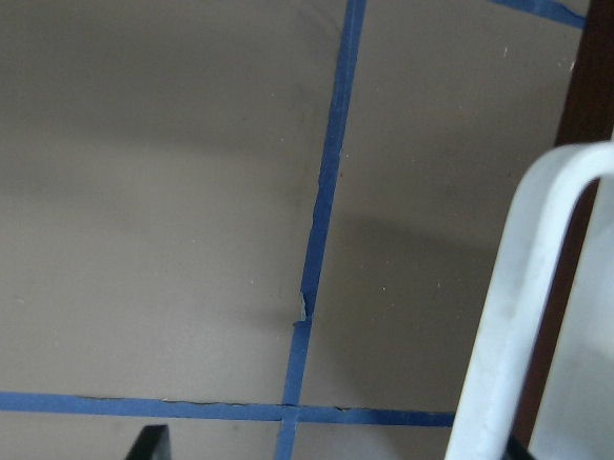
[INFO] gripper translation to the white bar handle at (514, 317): 2.0 inches to the right / 1.7 inches up / 0.9 inches back
